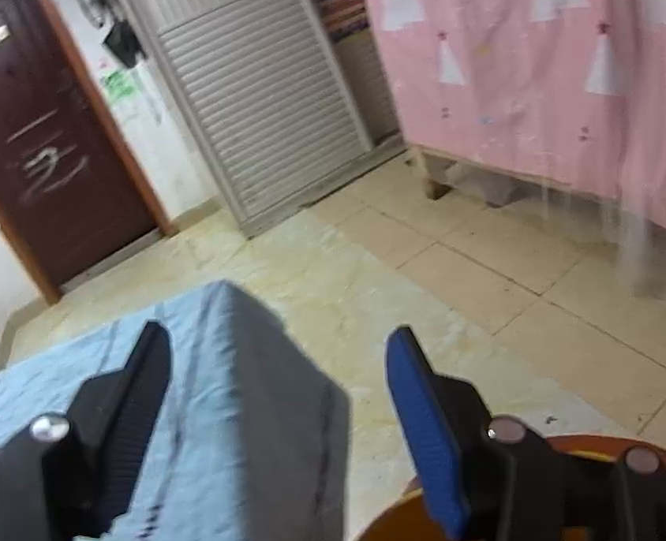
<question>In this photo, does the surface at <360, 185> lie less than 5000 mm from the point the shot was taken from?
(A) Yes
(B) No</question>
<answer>A</answer>
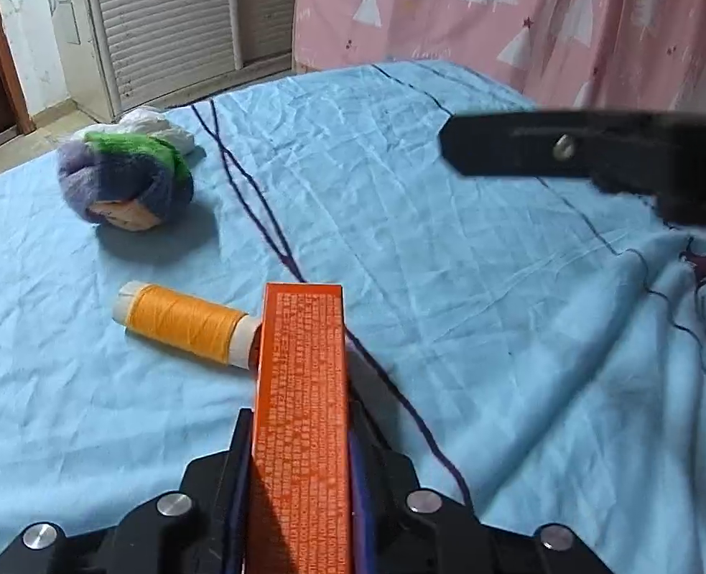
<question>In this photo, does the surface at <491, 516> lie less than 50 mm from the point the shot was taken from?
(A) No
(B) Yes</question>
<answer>A</answer>
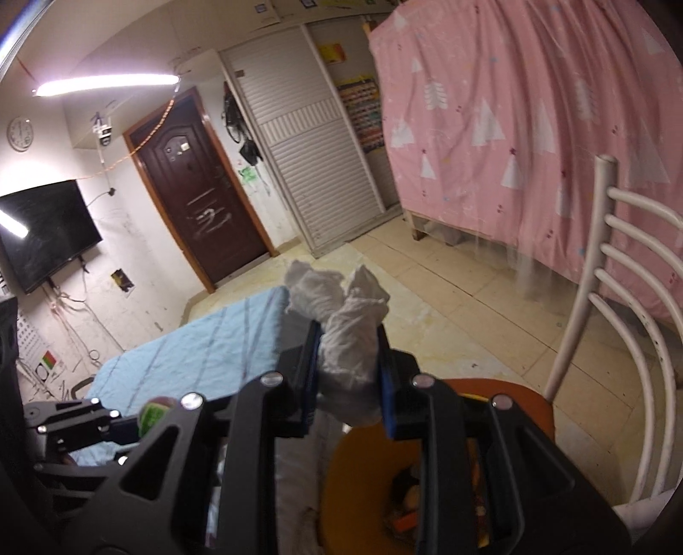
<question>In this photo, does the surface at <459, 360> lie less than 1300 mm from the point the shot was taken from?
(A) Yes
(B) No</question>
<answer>A</answer>
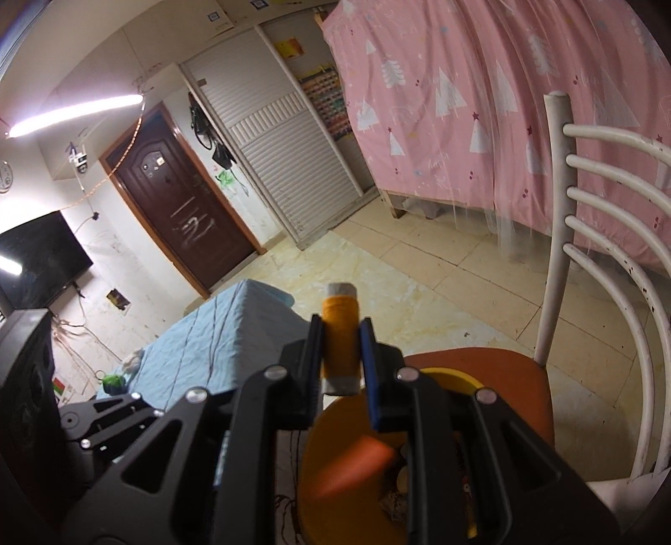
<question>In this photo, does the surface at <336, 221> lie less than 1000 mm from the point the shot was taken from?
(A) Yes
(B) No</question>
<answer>B</answer>
